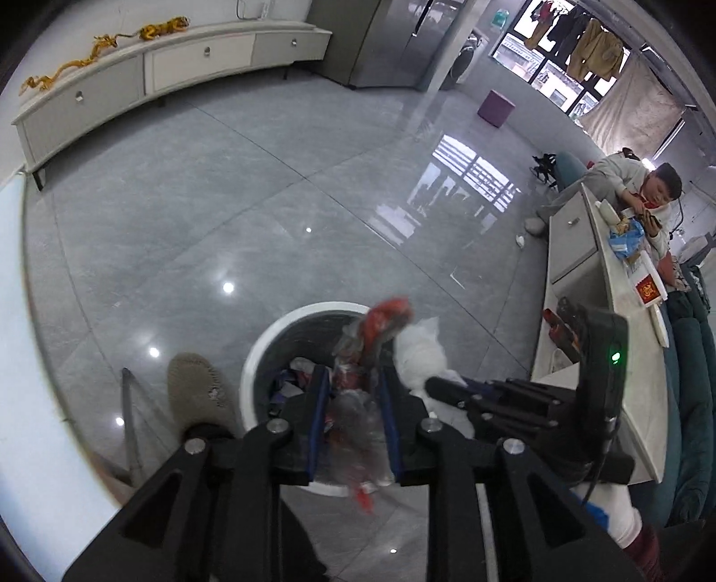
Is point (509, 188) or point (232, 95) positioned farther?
point (509, 188)

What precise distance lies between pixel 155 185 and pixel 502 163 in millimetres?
2116

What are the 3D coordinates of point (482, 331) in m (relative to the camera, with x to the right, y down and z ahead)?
(0.402, 0.092, 0.797)

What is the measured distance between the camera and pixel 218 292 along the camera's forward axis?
596 mm

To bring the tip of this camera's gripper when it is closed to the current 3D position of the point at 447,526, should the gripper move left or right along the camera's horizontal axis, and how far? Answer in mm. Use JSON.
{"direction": "right", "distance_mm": 20}

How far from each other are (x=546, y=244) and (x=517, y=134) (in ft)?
8.28

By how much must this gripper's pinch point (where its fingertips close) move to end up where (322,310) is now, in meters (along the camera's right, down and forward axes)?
(-0.042, -0.024, 0.232)

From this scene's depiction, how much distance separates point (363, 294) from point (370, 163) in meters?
0.63

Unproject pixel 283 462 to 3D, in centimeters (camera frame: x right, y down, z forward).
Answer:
(-2.0, 4.5, 6.5)

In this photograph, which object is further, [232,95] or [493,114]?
[493,114]

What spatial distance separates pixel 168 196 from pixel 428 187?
1.00 m

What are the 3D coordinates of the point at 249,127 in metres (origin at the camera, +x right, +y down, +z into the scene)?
(-0.445, -0.738, 0.934)

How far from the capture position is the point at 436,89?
2.03m

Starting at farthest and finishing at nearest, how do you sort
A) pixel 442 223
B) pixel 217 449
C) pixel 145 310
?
pixel 442 223 → pixel 145 310 → pixel 217 449

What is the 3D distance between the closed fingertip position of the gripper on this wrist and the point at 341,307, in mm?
245

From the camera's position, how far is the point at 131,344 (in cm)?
46.6

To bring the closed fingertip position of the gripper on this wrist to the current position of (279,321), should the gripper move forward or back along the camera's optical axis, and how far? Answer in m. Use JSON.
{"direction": "forward", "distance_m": 0.202}

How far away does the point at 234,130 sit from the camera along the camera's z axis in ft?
2.96

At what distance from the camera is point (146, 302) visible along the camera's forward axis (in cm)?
51.8

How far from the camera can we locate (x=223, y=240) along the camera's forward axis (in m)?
0.66

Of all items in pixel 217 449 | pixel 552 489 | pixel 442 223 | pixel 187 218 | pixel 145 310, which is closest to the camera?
pixel 552 489

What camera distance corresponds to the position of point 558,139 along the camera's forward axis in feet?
7.71

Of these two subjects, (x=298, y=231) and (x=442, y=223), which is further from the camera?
(x=442, y=223)

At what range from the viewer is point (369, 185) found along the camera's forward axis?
948mm

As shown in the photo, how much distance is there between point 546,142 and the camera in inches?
98.24

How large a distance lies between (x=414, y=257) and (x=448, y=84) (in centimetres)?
289.6

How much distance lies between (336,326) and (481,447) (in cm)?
33.2
